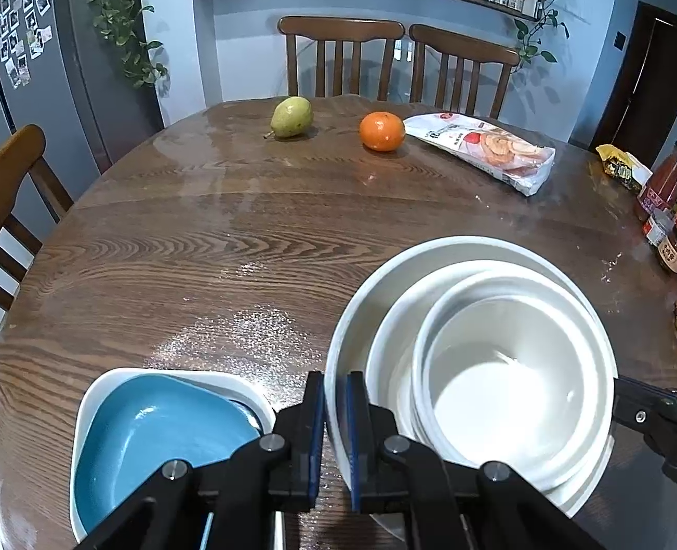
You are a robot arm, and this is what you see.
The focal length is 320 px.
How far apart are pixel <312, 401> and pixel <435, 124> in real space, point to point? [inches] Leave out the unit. 19.1
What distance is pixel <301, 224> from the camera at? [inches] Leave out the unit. 12.1
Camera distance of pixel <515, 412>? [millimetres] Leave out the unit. 126
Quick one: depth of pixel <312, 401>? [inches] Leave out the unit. 3.8
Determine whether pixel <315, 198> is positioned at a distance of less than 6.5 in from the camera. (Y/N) N
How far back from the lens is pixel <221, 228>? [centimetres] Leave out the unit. 30.3
